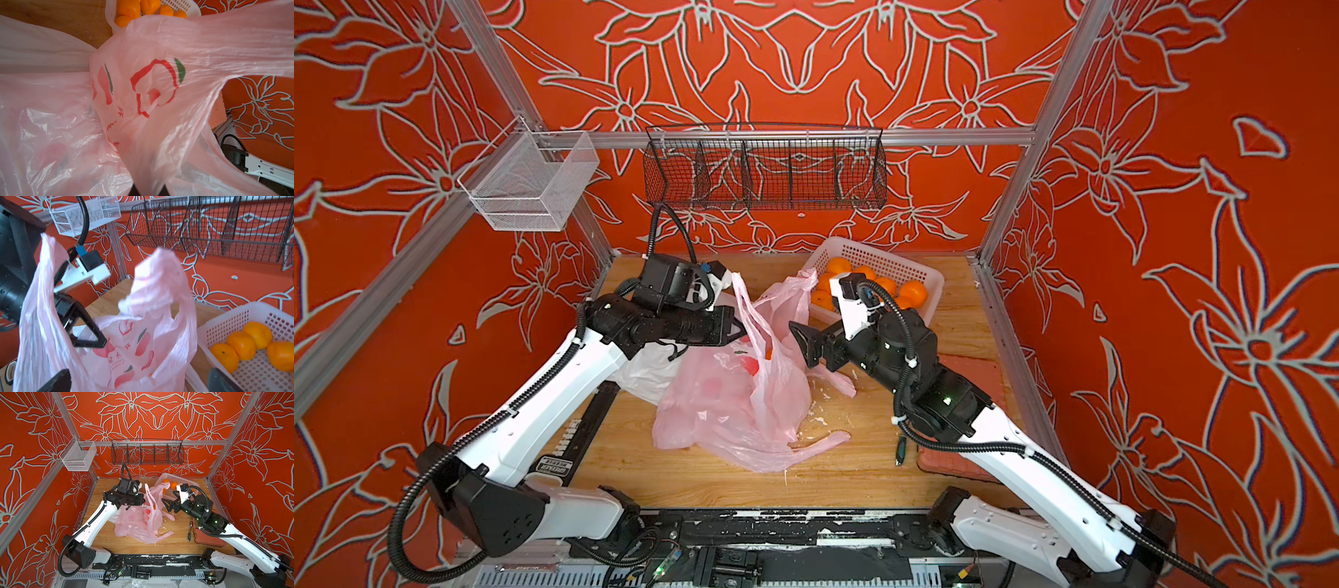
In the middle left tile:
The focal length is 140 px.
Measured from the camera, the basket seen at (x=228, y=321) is 44.4 cm away.
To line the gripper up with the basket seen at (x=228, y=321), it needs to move 26.9 cm right.
